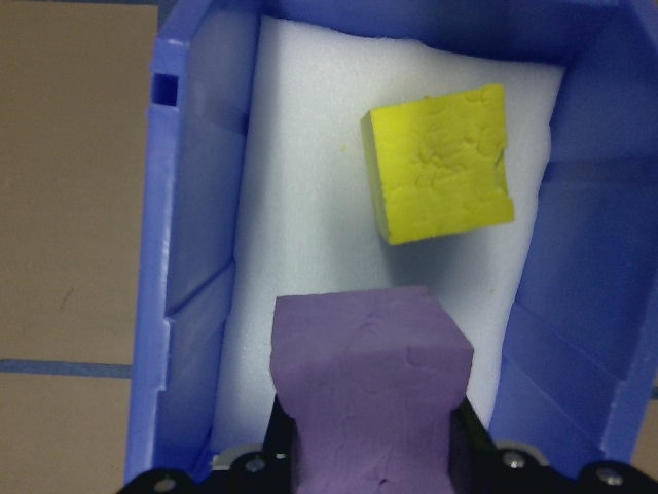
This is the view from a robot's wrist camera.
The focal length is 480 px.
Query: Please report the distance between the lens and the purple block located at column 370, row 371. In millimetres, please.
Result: About 136mm from the camera.
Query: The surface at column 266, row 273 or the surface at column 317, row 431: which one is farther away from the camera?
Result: The more distant is the surface at column 266, row 273.
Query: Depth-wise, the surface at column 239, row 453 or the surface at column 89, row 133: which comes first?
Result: That would be the surface at column 239, row 453.
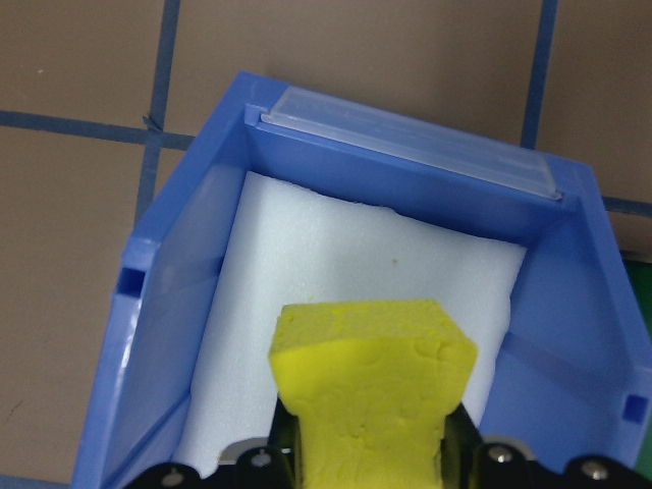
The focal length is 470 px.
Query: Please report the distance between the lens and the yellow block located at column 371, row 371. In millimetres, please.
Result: About 133mm from the camera.
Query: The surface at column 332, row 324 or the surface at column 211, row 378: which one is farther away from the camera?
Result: The more distant is the surface at column 211, row 378.
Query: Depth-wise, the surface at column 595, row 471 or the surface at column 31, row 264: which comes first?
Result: That would be the surface at column 595, row 471.
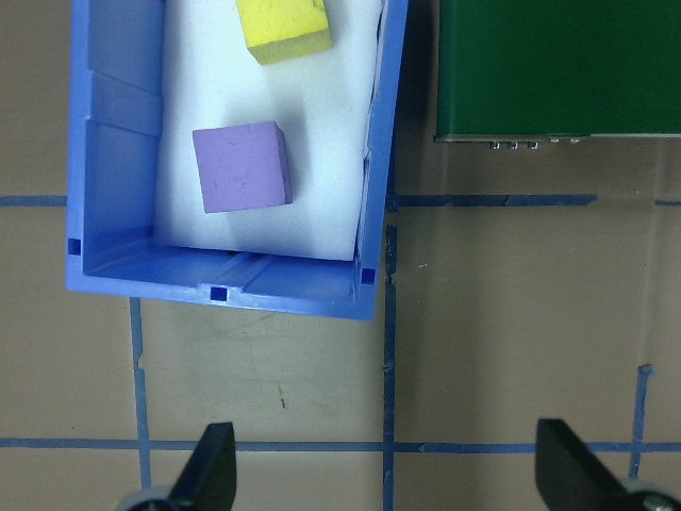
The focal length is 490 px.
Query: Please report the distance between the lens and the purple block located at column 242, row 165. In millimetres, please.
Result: About 351mm from the camera.
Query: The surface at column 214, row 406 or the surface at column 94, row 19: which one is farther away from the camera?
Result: The more distant is the surface at column 214, row 406.
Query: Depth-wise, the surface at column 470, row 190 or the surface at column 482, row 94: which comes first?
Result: That would be the surface at column 482, row 94.
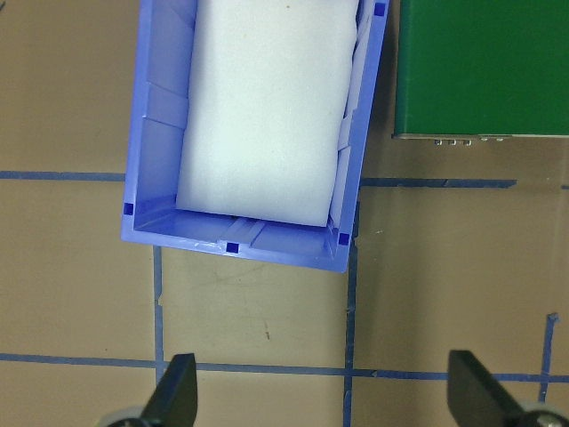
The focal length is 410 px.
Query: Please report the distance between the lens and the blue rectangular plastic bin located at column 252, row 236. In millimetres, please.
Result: About 403mm from the camera.
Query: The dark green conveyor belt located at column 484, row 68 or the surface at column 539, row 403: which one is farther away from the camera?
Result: The more distant is the surface at column 539, row 403.
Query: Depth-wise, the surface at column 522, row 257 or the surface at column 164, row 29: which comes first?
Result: That would be the surface at column 164, row 29.
